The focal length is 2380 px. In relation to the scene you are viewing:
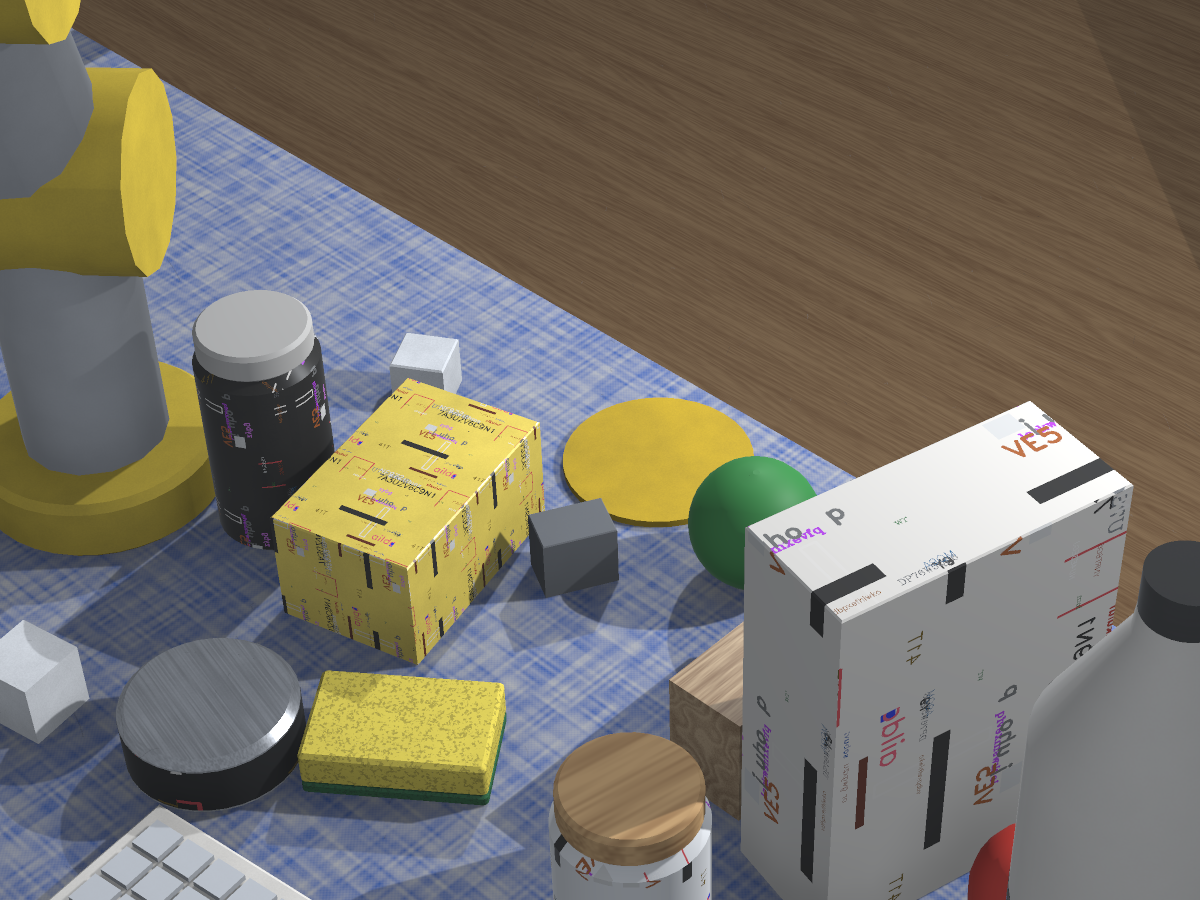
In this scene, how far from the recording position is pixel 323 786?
1091 millimetres

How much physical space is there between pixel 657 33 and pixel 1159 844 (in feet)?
7.135

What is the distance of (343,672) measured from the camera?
44.04 inches

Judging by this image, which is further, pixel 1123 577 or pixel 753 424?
pixel 1123 577

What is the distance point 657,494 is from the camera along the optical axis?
124.0 centimetres

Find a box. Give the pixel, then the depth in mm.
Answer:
[916, 653], 930 mm

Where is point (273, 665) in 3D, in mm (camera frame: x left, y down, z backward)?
(152, 101, -1109)

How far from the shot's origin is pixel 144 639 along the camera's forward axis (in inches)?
46.26

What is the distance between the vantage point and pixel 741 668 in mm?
1061

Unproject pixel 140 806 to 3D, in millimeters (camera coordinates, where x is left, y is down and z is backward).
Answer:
(211, 164, -1092)

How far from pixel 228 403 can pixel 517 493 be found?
152 mm

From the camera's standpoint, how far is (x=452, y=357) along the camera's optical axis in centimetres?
129.8

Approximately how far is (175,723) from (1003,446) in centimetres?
39.7

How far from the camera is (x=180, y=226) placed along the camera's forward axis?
1.448 meters

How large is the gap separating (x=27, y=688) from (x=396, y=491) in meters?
0.197

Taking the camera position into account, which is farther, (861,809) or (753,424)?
(753,424)

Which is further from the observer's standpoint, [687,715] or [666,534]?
[666,534]

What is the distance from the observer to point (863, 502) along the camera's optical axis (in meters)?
0.943

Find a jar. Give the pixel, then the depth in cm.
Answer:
(630,822), 90.9 cm
